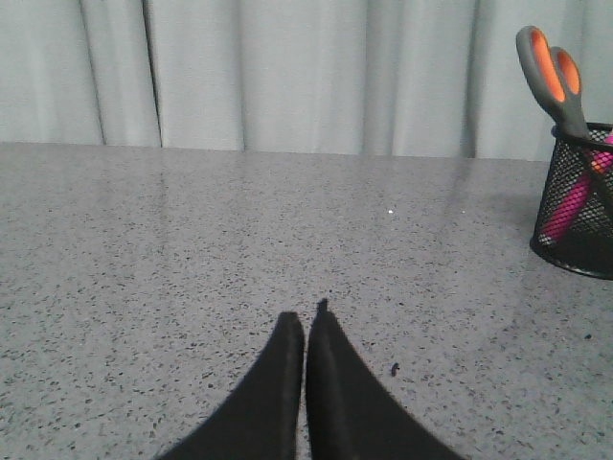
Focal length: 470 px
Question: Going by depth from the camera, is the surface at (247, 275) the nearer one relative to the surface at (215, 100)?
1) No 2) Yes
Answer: 2) Yes

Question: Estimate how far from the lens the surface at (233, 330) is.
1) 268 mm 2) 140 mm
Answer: 1) 268 mm

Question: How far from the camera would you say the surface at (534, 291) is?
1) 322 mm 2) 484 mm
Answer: 1) 322 mm

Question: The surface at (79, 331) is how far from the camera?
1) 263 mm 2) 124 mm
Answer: 1) 263 mm

